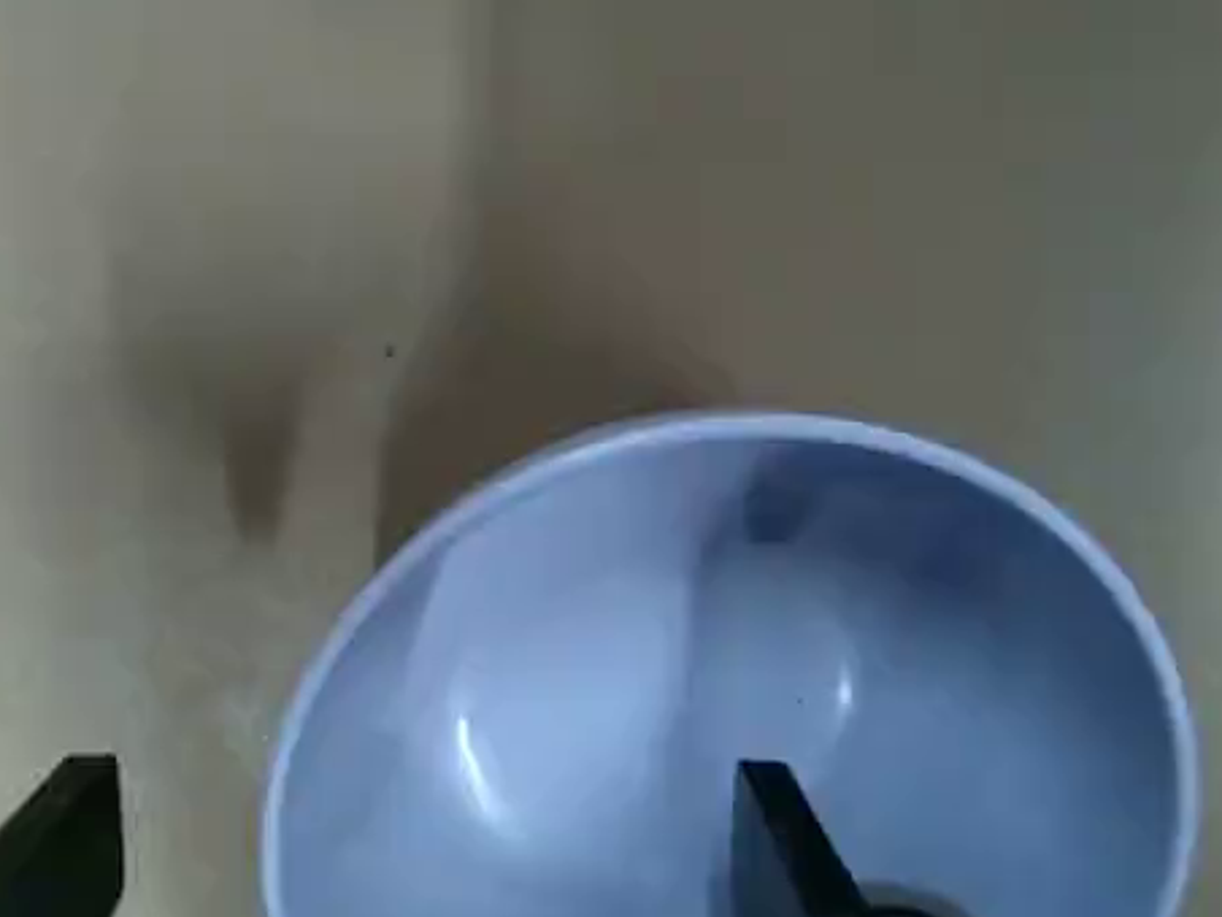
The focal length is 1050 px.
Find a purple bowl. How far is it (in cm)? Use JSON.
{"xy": [542, 637], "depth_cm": 18.9}
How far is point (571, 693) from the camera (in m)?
0.20
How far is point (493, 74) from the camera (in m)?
0.17
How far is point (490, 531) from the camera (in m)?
0.18
